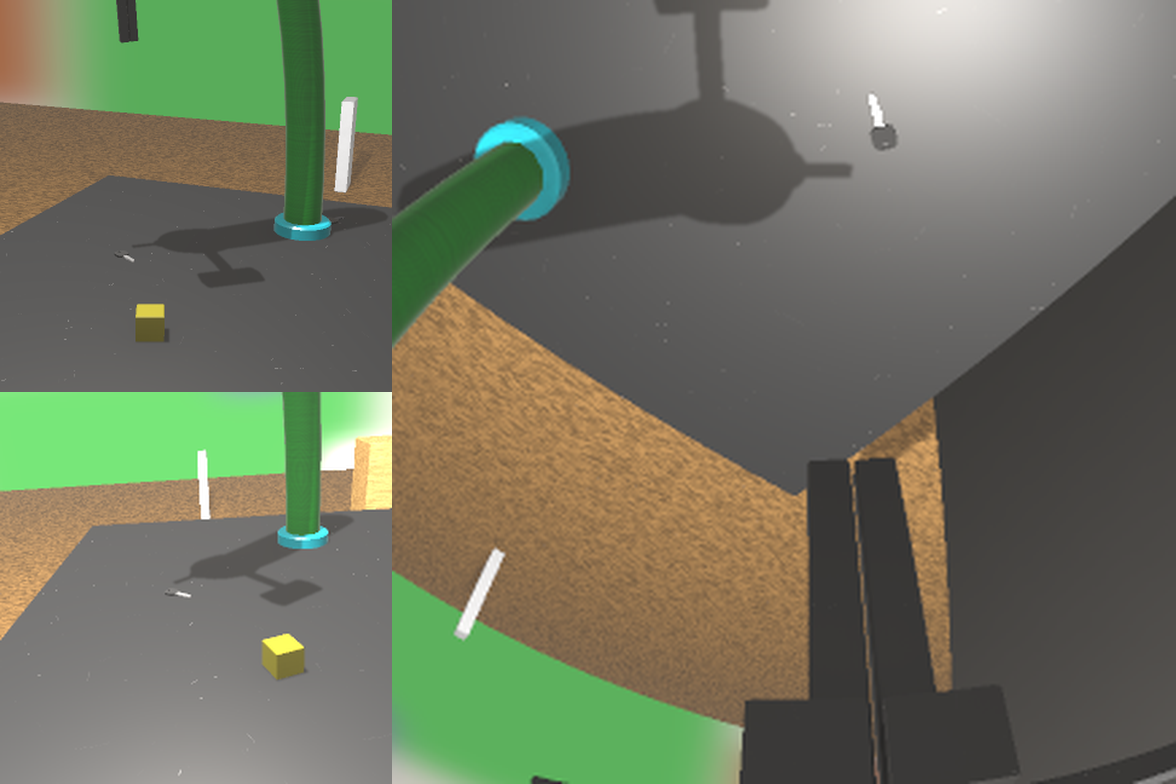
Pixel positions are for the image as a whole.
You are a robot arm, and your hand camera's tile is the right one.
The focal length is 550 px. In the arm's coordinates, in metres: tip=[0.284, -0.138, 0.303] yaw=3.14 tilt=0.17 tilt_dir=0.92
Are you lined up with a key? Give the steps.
Key: pixel (881, 131)
Where the gripper would land: (864, 138)
Error right in the image ≈ 0.012 m
Error up in the image ≈ 0.008 m
Image right, in the arm's axes = (cos(yaw), sin(yaw)) = (cos(3.14), sin(3.14)) = (-1.000, 0.002)
Image up, in the arm's axes = (-sin(yaw), cos(yaw)) = (-0.002, -1.000)
Move = error right * image right + error up * image up = 0.012 * (-1.000, 0.002) + 0.008 * (-0.002, -1.000) = (-0.012, -0.008) m
New position = tip + move = (0.284, -0.138) + (-0.012, -0.008) = (0.272, -0.146) m
Length of the move = sqrt((-0.012)^2 + (-0.008)^2) = 0.014 m
Lined up (within 0.02 m)? 0.014 < 0.02, so yes
